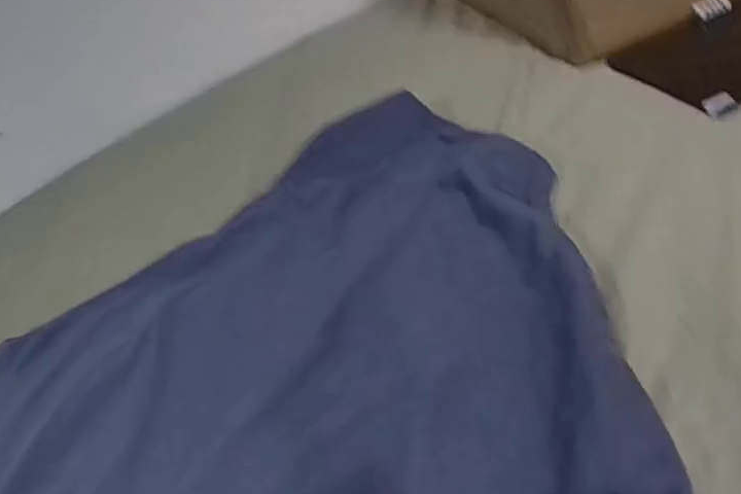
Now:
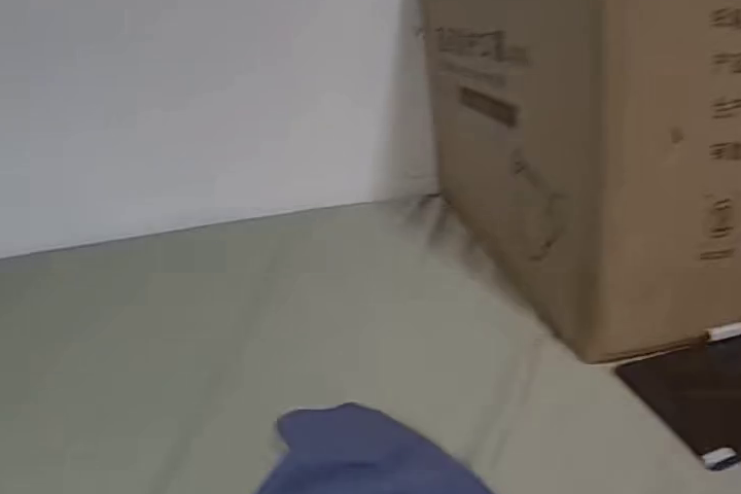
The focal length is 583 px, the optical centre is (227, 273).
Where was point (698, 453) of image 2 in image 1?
[698, 105]
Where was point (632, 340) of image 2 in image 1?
[617, 35]
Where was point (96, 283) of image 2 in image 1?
[137, 162]
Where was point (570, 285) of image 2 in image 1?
[544, 3]
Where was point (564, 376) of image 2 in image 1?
[560, 81]
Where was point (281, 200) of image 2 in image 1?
[280, 35]
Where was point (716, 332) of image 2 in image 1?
[702, 12]
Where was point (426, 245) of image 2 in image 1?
[420, 24]
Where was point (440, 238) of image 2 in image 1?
[432, 14]
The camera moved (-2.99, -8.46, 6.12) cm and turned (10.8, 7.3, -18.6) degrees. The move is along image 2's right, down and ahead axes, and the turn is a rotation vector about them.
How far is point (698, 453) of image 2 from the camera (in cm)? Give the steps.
In image 1: (698, 105)
Lens distortion: too large to triangulate
Depth ~ 36.1 cm
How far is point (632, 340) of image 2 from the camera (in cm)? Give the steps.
In image 1: (617, 35)
Lens distortion: too large to triangulate
Depth ~ 49.7 cm
